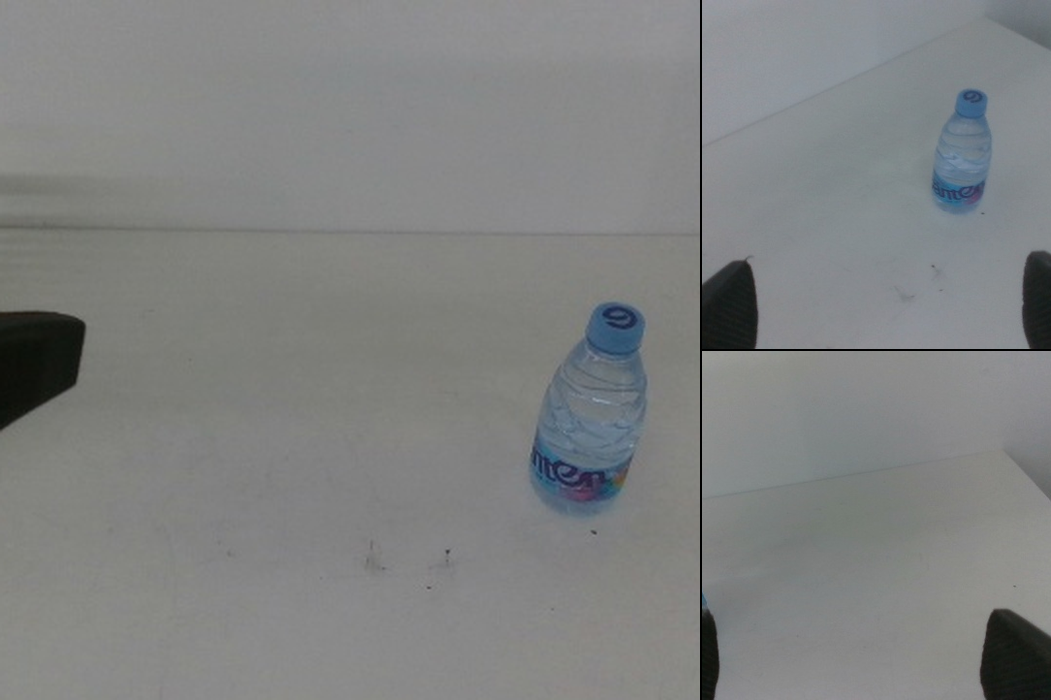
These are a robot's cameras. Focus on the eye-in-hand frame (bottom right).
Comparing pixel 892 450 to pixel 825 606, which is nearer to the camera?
pixel 825 606

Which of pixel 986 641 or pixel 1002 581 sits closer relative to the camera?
pixel 986 641

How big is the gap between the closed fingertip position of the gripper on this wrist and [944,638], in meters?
0.249

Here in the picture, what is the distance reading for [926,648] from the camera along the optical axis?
13.56 inches

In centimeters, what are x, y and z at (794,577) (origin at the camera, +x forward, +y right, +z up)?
(43.9, -8.3, -5.3)

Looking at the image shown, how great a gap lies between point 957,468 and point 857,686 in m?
0.386

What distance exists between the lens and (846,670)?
33.1cm

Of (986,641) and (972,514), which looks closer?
(986,641)

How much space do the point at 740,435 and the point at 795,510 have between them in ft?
0.456

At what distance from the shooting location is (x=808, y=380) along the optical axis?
57.3cm

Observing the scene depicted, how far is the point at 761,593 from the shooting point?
1.380ft

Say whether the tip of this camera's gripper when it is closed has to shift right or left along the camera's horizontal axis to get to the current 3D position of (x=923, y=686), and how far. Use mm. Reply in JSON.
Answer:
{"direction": "right", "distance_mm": 40}

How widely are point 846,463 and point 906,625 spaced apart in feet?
1.080

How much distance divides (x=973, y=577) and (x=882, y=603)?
0.292 ft

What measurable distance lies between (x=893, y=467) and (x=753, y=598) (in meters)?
0.320

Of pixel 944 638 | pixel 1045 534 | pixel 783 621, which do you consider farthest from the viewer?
pixel 1045 534

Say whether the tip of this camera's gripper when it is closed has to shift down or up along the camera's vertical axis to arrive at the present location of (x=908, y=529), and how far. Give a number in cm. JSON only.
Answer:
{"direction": "up", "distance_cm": 2.8}

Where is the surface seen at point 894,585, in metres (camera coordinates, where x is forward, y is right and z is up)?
(0.415, 0.017, -0.056)

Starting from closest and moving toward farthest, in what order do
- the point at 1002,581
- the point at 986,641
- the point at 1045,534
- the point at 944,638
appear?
1. the point at 986,641
2. the point at 944,638
3. the point at 1002,581
4. the point at 1045,534

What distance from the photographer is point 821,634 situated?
366mm

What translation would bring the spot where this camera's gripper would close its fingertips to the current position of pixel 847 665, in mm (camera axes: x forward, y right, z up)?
(216, -14, -74)

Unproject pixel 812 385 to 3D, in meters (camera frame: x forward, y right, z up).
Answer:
(0.577, -0.085, 0.186)

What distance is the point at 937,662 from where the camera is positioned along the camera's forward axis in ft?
1.089

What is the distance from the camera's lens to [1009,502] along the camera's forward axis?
0.528 meters

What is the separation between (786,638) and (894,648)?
0.298 ft

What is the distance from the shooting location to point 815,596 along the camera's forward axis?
1.344 feet

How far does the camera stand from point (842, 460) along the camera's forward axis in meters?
0.637
